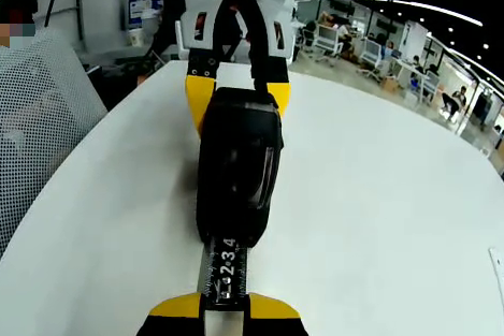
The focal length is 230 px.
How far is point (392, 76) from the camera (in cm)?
311.1
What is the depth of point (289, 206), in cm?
18.0
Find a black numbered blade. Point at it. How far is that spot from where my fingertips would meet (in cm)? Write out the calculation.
Where the fingertips would meet: pixel (233, 285), depth ≈ 12.5 cm
Black numbered blade: pixel (226, 279), depth ≈ 12.2 cm
Ahead = object depth − fingertip depth = 12.2 − 12.5 = -0.3 cm
Right of the fingertips ≈ -0.4 cm
Down from the fingertips ≈ -0.5 cm
Distance = √(ahead² + right² + down²) = √((-0.3)² + (-0.4)² + (-0.5)²) = 0.7 cm
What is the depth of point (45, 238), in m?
0.13
